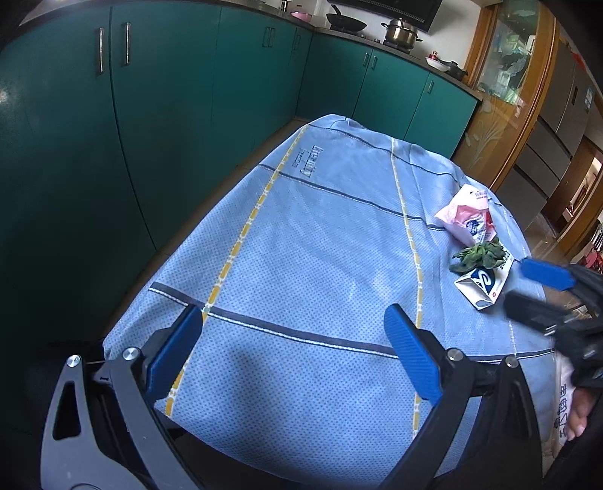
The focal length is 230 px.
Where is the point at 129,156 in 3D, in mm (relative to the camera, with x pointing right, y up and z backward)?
(-374, 198, -413)

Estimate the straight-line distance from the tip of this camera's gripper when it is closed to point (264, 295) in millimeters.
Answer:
31

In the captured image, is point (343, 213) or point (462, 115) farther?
point (462, 115)

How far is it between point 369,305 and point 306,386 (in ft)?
0.25

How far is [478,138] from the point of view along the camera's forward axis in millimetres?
1073

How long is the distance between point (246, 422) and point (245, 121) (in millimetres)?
1053

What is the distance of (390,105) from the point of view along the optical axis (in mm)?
1339

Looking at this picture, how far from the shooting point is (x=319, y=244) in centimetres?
19.5

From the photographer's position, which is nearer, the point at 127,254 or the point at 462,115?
the point at 127,254

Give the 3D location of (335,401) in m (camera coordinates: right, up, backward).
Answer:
(0.026, -0.097, -0.115)

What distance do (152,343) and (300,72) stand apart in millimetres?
1707

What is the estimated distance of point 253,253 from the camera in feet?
0.58

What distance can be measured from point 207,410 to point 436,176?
1.473 ft

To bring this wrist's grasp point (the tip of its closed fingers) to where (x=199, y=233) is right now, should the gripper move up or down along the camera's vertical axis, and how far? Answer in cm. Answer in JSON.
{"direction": "up", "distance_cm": 4.2}

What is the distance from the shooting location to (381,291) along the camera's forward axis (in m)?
0.17

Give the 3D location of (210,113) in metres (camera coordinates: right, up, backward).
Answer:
(-0.269, 0.428, -0.650)

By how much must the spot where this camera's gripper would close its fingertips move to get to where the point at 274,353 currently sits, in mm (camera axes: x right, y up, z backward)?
(-10, -34, -1)

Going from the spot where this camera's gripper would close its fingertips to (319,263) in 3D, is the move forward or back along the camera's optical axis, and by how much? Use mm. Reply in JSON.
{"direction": "forward", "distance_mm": 52}

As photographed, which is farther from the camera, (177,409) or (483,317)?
(483,317)

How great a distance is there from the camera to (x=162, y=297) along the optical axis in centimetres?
13.3

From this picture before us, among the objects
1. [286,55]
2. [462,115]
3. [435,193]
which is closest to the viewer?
[435,193]

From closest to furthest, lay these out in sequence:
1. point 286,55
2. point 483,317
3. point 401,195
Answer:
point 483,317 < point 401,195 < point 286,55

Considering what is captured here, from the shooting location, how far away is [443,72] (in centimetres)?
100.5

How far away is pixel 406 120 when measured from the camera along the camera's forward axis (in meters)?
1.38

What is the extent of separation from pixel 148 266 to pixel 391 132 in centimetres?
172.9

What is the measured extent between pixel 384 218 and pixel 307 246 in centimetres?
10.4

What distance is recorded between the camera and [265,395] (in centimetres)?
11.3
